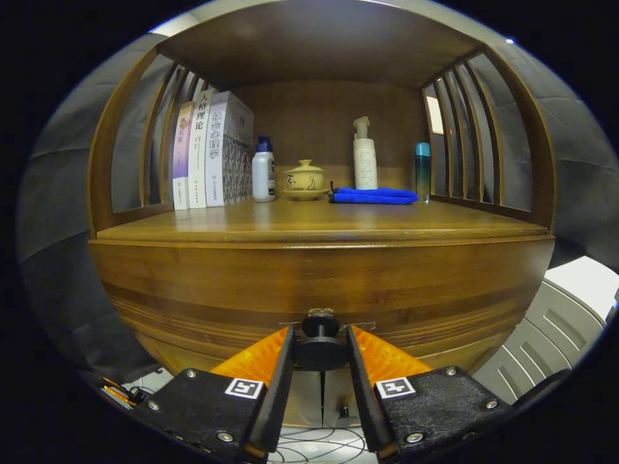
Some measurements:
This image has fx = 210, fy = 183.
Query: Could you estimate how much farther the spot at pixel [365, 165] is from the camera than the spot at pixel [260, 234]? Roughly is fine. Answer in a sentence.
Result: How much farther the spot at pixel [365, 165] is than the spot at pixel [260, 234] from the camera: 9 in.
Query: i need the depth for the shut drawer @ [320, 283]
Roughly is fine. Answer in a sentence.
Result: Measured from the camera, the shut drawer @ [320, 283] is 6 in away.
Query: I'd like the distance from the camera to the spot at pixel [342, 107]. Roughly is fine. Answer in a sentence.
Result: Looking through the camera, the spot at pixel [342, 107] is about 17 in away.
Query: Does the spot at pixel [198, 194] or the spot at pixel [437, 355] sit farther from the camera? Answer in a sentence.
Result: Of the spot at pixel [198, 194] and the spot at pixel [437, 355], the one with the larger depth is the spot at pixel [198, 194].
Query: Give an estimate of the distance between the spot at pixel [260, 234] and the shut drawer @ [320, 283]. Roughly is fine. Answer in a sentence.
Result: The distance of the spot at pixel [260, 234] from the shut drawer @ [320, 283] is about 2 in.
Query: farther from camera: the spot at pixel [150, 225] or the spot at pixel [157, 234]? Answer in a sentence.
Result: When the spot at pixel [150, 225] and the spot at pixel [157, 234] are compared by camera distance, the farther is the spot at pixel [150, 225].
